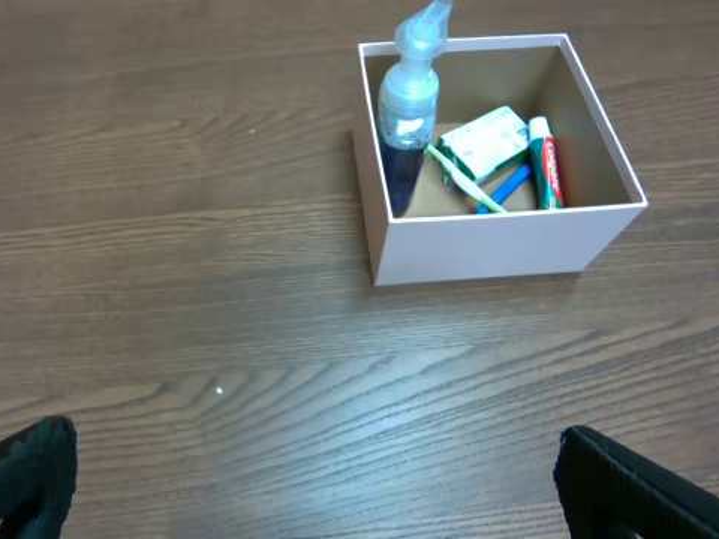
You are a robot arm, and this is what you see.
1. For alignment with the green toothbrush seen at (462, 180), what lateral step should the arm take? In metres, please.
right: 0.128 metres
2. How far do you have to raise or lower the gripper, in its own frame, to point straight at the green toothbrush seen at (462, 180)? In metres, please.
down: 0.050 metres
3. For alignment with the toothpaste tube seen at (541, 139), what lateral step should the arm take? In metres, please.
right: 0.202 metres
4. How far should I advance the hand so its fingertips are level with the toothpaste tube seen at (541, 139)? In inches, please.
about 15.1 inches
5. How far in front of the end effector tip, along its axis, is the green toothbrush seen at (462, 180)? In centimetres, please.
about 36.7 centimetres
